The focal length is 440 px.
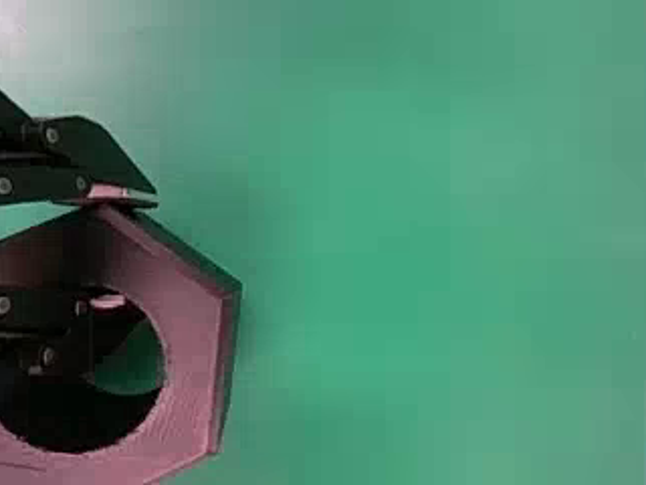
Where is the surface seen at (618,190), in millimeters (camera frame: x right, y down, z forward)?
(234, -41, 338)

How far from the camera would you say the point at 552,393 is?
0.316 meters

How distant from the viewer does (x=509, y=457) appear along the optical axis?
30.3 centimetres

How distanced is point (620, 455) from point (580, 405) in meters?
0.074

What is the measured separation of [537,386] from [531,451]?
0.156ft

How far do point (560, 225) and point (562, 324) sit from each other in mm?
74

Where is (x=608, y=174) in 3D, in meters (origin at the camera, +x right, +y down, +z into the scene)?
(0.222, -0.053, 0.332)

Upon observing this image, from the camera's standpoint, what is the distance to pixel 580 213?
12.61 inches

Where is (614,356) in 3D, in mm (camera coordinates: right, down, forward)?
(235, 92, 343)

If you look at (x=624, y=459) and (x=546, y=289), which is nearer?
(x=546, y=289)

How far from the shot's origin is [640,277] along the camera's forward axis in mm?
353

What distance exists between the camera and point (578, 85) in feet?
1.041

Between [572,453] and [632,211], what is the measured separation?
198mm

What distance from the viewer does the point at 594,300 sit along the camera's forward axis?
331 mm

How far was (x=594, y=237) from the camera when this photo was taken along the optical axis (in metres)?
0.328

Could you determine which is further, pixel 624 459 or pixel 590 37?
pixel 624 459

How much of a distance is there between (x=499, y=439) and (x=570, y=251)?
0.145m

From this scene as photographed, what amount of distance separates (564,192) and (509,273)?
0.253ft

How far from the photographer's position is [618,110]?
335 mm

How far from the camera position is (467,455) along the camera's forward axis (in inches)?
11.36
